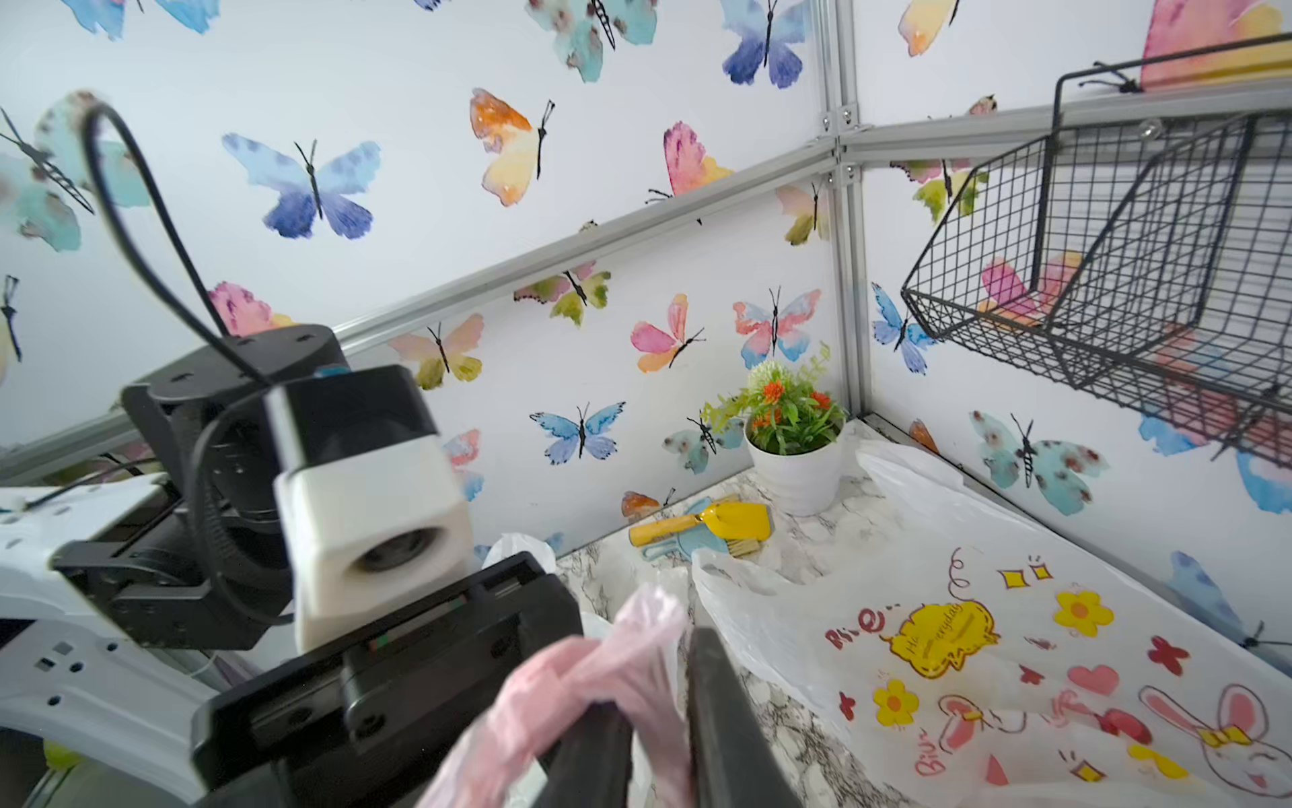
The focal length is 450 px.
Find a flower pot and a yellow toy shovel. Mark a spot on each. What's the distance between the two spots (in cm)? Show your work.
Flower pot: at (801, 478), depth ≈ 56.8 cm
Yellow toy shovel: at (737, 520), depth ≈ 62.3 cm
Offset in the image plane ≈ 9.3 cm
Depth offset = 62.3 − 56.8 = 5.5 cm
Total distance = √(offset in the image plane² + depth offset²) = √(9.3² + 5.5²) = 10.8 cm
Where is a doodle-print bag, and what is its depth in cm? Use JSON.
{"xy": [1002, 675], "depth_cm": 34.4}
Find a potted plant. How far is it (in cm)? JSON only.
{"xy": [791, 416], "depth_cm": 51.9}
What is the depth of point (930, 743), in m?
0.338
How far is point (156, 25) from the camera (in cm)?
41.6
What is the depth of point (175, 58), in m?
0.427
